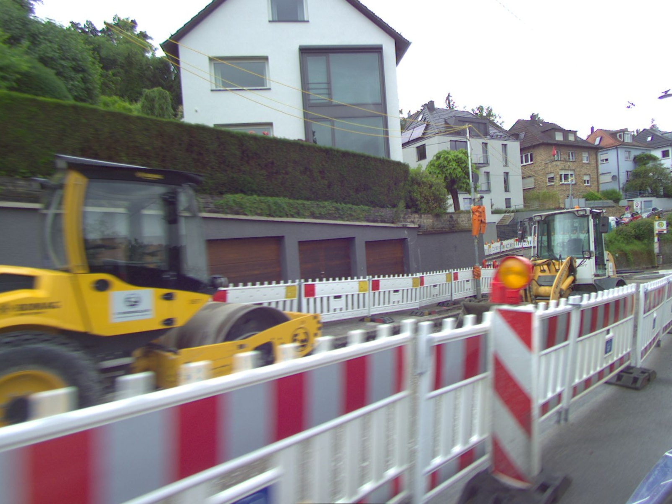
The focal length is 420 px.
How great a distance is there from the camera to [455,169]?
17.1 m

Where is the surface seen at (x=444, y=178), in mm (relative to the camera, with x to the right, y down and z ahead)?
(4648, -2994, 17565)

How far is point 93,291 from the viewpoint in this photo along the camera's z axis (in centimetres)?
414

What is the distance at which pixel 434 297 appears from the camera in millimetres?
12932

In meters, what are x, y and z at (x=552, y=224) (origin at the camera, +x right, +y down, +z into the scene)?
(5.65, -0.68, 10.75)

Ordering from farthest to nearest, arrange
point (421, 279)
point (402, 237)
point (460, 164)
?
1. point (460, 164)
2. point (402, 237)
3. point (421, 279)

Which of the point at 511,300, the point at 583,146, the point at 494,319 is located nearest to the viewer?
the point at 511,300

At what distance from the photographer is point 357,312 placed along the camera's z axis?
10397 millimetres

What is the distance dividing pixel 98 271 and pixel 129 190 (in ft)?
4.96

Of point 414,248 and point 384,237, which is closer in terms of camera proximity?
point 384,237

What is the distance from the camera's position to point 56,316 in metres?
3.83

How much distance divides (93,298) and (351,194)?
9.73 meters

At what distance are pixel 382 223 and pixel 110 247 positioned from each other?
384 inches

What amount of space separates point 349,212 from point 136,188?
26.9 ft

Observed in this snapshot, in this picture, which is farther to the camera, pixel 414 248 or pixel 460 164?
pixel 460 164

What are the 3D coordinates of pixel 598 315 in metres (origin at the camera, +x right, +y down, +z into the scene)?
(5.35, 1.25, 8.40)

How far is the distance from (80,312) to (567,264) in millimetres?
8756

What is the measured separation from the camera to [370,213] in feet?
44.4

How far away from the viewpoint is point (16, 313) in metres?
3.65

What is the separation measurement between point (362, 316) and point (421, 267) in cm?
461

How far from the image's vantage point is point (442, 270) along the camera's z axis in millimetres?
13196

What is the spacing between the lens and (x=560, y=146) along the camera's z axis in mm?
52713

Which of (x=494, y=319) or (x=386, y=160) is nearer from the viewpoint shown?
(x=494, y=319)
